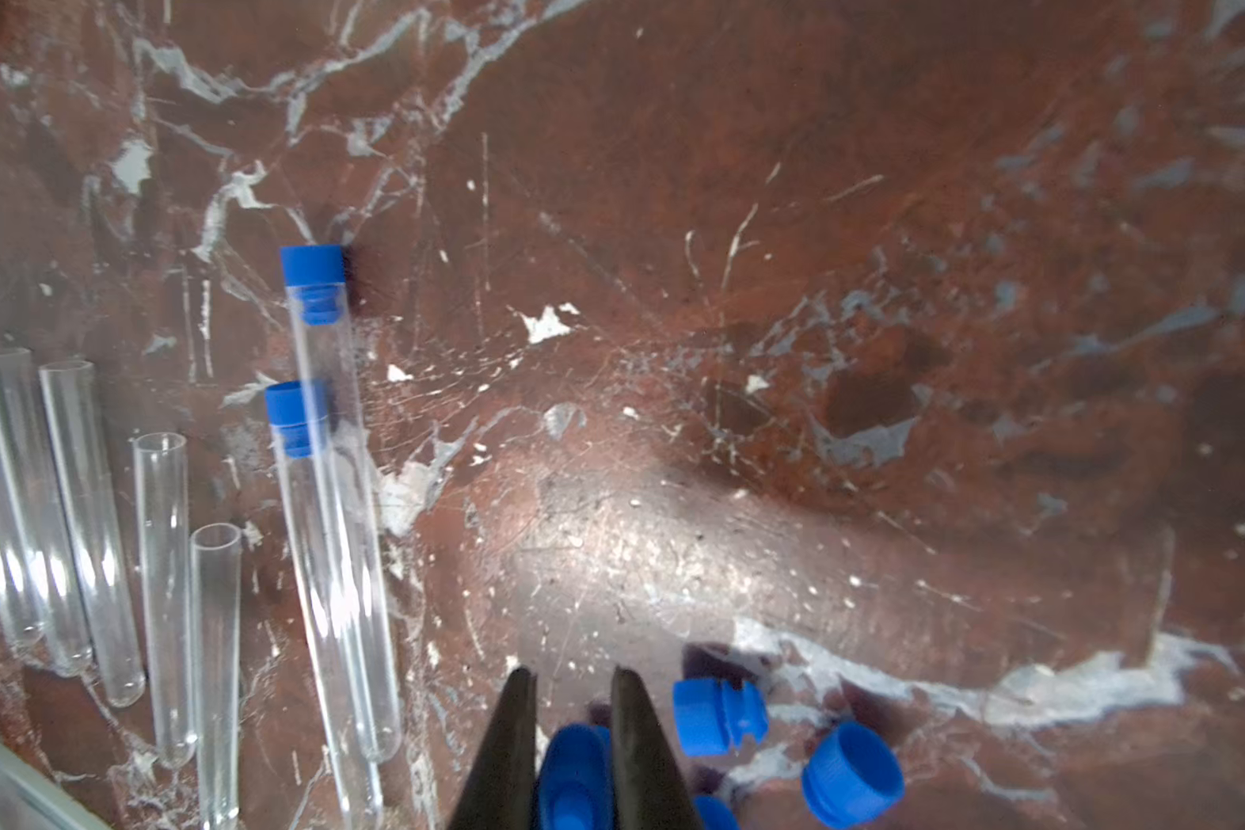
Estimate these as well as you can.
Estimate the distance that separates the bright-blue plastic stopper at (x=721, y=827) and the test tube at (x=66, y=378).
268 millimetres
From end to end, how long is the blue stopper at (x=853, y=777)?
23 millimetres
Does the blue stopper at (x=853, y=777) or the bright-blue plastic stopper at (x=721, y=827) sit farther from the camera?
The bright-blue plastic stopper
